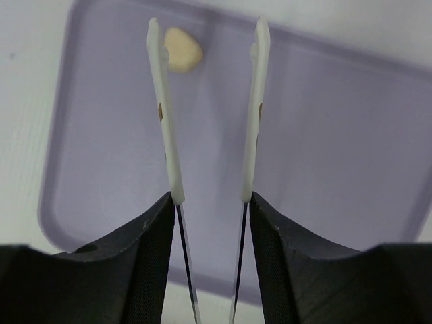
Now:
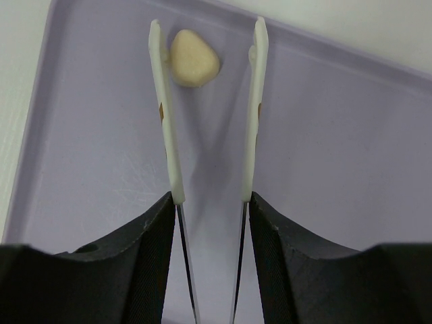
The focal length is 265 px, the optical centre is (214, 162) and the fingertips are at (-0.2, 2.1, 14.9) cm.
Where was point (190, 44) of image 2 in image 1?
[178, 39]
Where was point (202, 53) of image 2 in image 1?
[188, 47]
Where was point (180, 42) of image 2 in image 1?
[169, 37]
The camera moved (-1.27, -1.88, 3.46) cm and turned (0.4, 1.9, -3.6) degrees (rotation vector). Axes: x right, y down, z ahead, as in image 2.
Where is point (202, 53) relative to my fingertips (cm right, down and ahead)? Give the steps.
Match in image 1: (188, 47)
Lens distortion: small
Corrected for the turn = (188, 47) rotated by (-0.4, -1.9, 3.6) degrees = (186, 47)
Disparity in x = 186 − 202 = -16 px
Pixels from centre = 186 − 214 = -28 px
Depth = (focal length × move right − pixels from centre × move ahead) / disparity = (265 × (-1.27) − (-28) × 3.46) / (-16) = (-336.55 − (-96.88)) / (-16) = -239.67 / (-16) = 15.0 cm
Right of the camera = (x − centre x) × depth / focal length = (202 − 214) × 15.0 / 265 = -0.7 cm
Down from the camera = (y − centre y) × depth / focal length = (53 − 162) × 15.0 / 265 = -6.2 cm
Offset = (right, down, depth) − fingertips = (-0.7, -6.2, 15.0) − (-0.2, 2.1, 14.9) = (-0.5, -8.3, 0.1) cm
Between the fingers? no
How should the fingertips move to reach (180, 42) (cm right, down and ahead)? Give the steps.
Match in image 1: (169, 37)
Lens distortion: small, but the shift is too small to rely on once the turn is undone
Depth ≈ 15.0 cm
Right of the camera = (x − centre x) × depth / focal length = (180 − 214) × 15.0 / 265 = -1.9 cm
Down from the camera = (y − centre y) × depth / focal length = (42 − 162) × 15.0 / 265 = -6.8 cm
Offset = (right, down, depth) − fingertips = (-1.9, -6.8, 15.0) − (-0.2, 2.1, 14.9) = (-1.7, -8.9, 0.1) cm
Between the fingers? no
